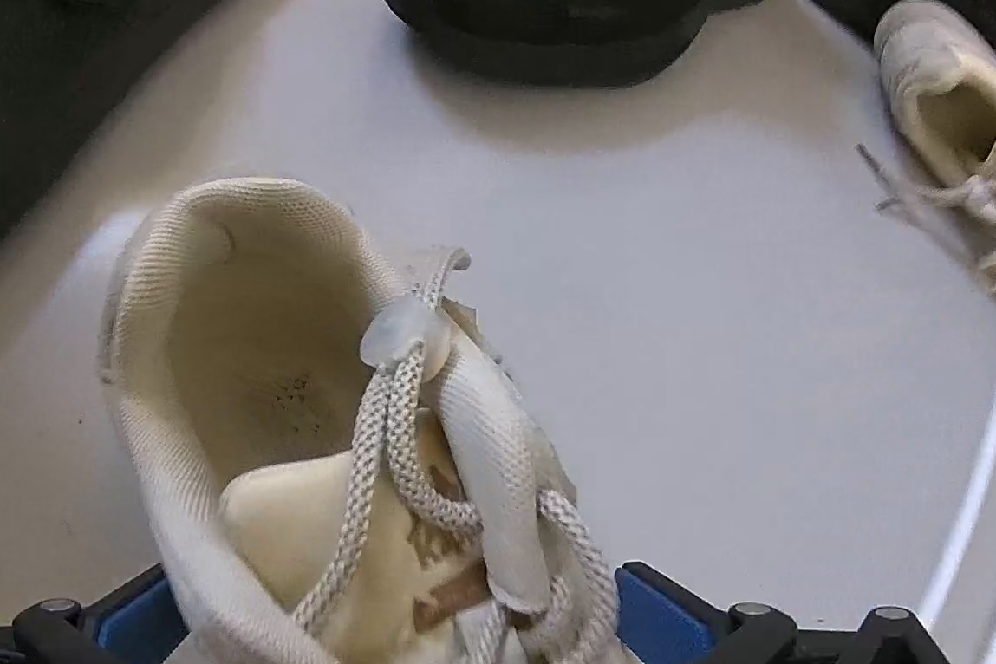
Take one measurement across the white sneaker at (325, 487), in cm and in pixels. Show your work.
True size ≈ 6.8 cm
Edges: (164, 561), (519, 399)
Size in the image = √((519 − 164)² + (561 − 399)²) = 390 px
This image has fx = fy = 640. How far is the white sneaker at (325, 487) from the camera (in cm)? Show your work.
Distance = focal length × true size ÷ size in the image = 640 × 6.8 ÷ 390 = 11.2 cm
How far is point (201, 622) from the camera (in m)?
0.097
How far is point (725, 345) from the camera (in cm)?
23.2
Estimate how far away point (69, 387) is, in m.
0.197
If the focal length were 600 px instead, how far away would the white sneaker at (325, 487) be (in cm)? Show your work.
Distance = focal length × true size ÷ size in the image = 600 × 6.8 ÷ 390 = 10.5 cm
